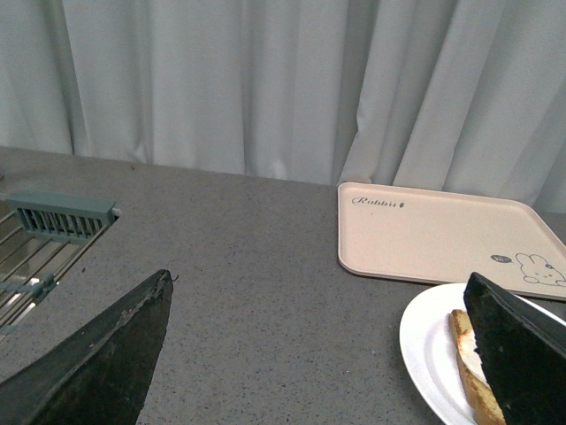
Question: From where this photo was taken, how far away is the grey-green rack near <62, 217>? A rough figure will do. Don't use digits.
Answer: six hundred fourteen millimetres

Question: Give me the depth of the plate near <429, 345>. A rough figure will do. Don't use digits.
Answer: three hundred ninety-six millimetres

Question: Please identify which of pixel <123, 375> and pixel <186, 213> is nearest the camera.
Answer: pixel <123, 375>

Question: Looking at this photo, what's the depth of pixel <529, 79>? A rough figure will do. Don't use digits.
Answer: five hundred sixty-three millimetres

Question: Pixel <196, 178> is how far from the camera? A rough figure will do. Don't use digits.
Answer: seven hundred twenty-three millimetres

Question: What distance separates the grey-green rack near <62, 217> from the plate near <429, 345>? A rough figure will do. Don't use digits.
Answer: six hundred eleven millimetres

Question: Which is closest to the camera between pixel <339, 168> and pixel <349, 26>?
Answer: pixel <349, 26>

